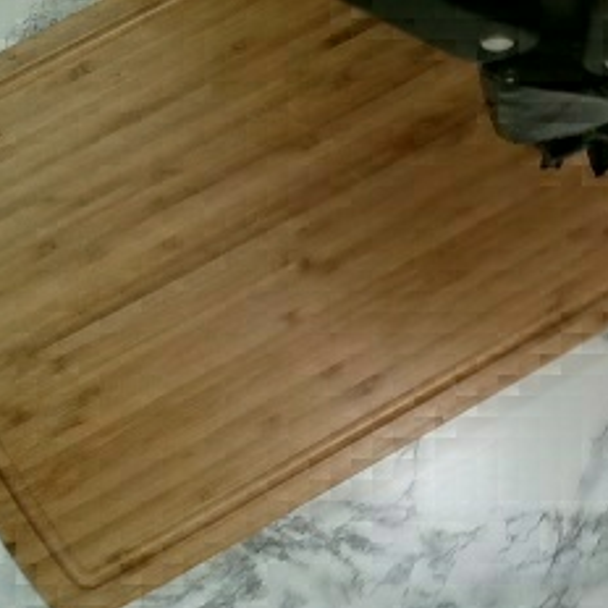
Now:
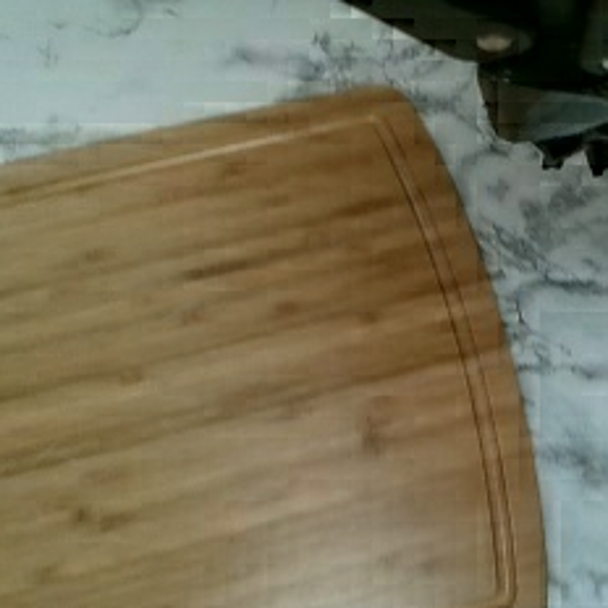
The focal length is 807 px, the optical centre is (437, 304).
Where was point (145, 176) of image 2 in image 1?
out of view
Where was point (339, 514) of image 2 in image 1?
[525, 214]
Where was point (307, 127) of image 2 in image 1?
out of view
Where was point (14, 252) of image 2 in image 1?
[166, 62]
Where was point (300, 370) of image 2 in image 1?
[453, 103]
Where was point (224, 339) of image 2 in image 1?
[378, 93]
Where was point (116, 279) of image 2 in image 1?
[266, 64]
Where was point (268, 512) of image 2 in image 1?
[464, 227]
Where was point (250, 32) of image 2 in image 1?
out of view
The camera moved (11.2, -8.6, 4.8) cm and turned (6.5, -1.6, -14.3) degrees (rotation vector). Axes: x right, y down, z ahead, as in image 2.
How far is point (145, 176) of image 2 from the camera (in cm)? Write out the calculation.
In image 1: out of view, so can't triangulate
Depth ≈ 43.1 cm
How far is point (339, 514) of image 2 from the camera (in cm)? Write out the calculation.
In image 1: (525, 214)
Lens distortion: small
Without the rotation = (525, 214) rotated by (-6.5, 1.6, 14.3) degrees = (555, 332)
Parallax in x = 555 - 339 = 216 px
Pixels from centre = 555 - 437 = 118 px
Depth = (focal length × move right - pixels from centre × move ahead) / parallax = (807 × 11.2 - 118 × 4.8) / 216 = (9038.4 - 566.4) / 216 = 8472 / 216 = 39.2 cm
